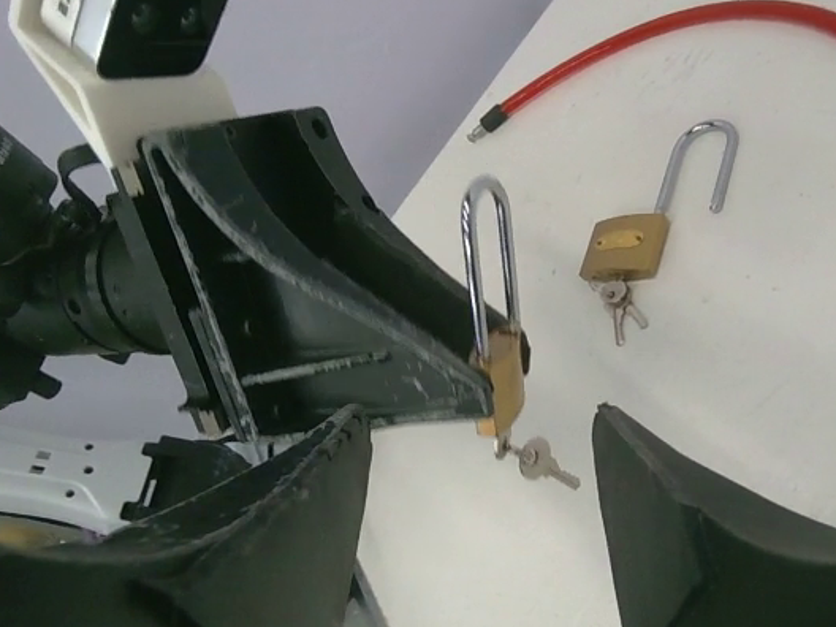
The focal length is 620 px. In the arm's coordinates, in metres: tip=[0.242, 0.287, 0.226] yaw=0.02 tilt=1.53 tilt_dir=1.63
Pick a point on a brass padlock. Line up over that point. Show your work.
Brass padlock: pixel (497, 349)
Where the gripper would land: (784, 591)
Error right in the picture ≈ -0.016 m
Error up in the picture ≈ 0.041 m
Picture right, in the arm's axes = (cos(yaw), sin(yaw)) = (cos(0.02), sin(0.02)) = (1.000, 0.020)
Picture up, in the arm's axes = (-sin(yaw), cos(yaw)) = (-0.020, 1.000)
Move = error right × picture right + error up × picture up = -0.016 × (1.000, 0.020) + 0.041 × (-0.020, 1.000) = (-0.017, 0.041) m
New position = tip + move = (0.242, 0.287) + (-0.017, 0.041) = (0.225, 0.328) m
Distance to move = √((-0.017)² + 0.041²) = 0.044 m
Lined up to begin with (within 0.02 m)? 0.044 ≥ 0.02, so no
